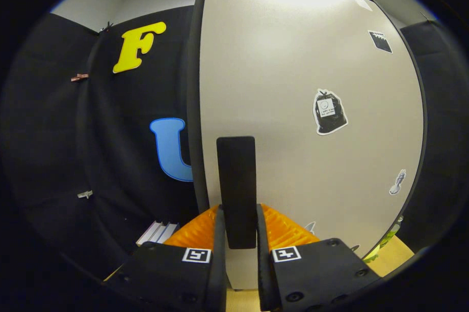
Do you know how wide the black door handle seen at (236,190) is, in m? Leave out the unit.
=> 0.030
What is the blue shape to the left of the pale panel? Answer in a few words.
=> A letter U
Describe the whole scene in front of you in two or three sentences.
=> A pale beige, door-like panel with a black upright bar and several stickers fills much of the view. To its left, a yellow letter and a blue letter hang on a dark curtain. My gripper, with orange fingers and black-and-white square markers, is at the bottom.
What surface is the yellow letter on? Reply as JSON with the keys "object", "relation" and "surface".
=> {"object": "yellow letter", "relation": "on", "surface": "black curtain"}
